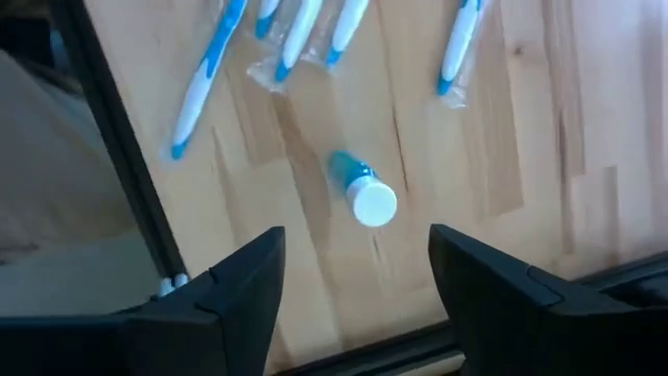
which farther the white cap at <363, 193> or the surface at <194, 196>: The surface at <194, 196>.
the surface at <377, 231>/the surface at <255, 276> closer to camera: The surface at <255, 276>.
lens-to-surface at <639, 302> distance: 0.278 metres.
